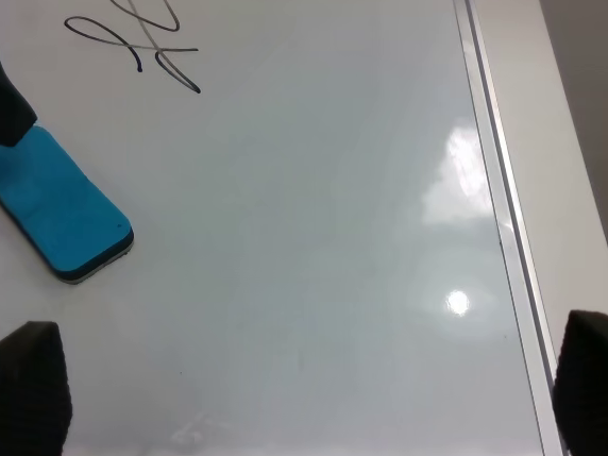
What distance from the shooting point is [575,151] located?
51.7cm

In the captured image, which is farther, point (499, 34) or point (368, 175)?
point (499, 34)

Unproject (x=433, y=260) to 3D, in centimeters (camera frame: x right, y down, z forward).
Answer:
(8.8, 2.3, 44.5)

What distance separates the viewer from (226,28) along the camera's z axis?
0.57 meters

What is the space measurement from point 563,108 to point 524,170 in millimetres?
85

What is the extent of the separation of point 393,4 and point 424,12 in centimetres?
2.9

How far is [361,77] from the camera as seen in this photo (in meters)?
0.55

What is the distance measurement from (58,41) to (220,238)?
0.24 m

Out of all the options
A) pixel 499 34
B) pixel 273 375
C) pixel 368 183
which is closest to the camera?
pixel 273 375

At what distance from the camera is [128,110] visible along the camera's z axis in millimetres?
501

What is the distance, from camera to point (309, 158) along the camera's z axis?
1.602 feet

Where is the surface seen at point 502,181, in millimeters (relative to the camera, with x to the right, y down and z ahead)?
(150, -35, 492)

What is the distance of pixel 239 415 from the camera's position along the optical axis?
1.222ft

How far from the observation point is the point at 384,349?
1.326 ft

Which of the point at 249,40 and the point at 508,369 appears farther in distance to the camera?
the point at 249,40

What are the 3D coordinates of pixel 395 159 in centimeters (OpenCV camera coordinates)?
(7.0, -5.2, 49.5)

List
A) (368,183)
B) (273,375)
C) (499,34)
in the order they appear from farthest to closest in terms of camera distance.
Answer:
(499,34)
(368,183)
(273,375)

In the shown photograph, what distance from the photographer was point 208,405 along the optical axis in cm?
37.4

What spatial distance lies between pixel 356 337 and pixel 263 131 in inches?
7.22

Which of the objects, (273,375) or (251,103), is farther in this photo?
(251,103)

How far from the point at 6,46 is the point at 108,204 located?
210 millimetres

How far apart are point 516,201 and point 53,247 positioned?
0.32 meters

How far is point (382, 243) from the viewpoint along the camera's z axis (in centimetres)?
45.0
